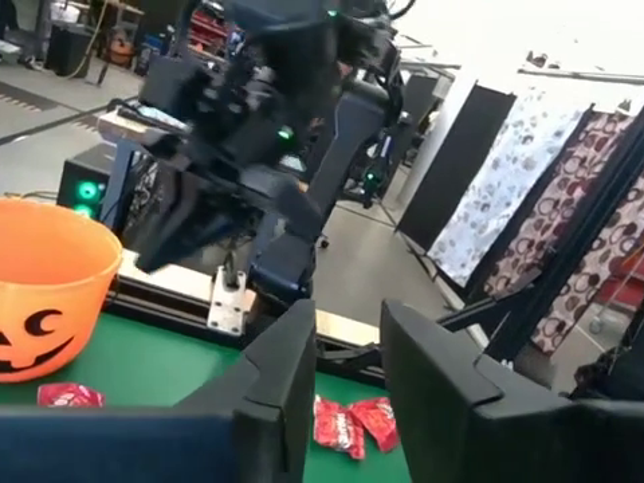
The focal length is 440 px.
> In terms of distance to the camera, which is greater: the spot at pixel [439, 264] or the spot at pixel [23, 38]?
The spot at pixel [23, 38].
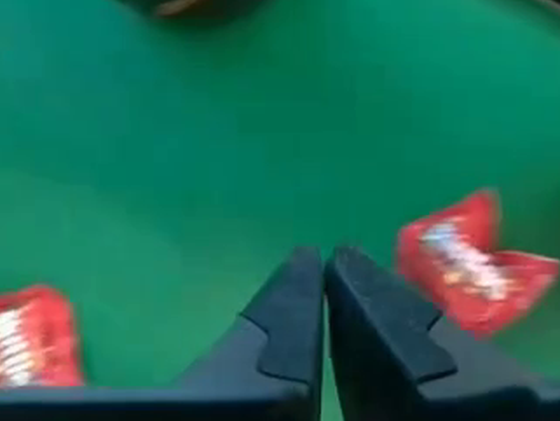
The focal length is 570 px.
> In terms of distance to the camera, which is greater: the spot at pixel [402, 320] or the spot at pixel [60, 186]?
The spot at pixel [60, 186].
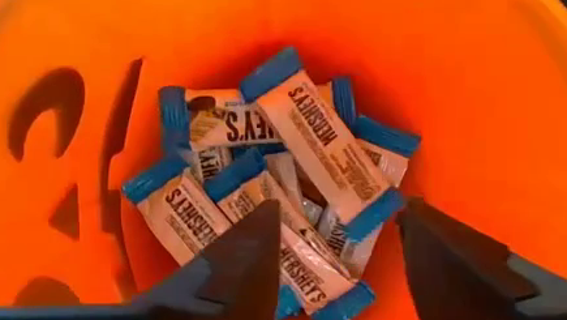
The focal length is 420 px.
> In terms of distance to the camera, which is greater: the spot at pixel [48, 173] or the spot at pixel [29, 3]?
The spot at pixel [48, 173].
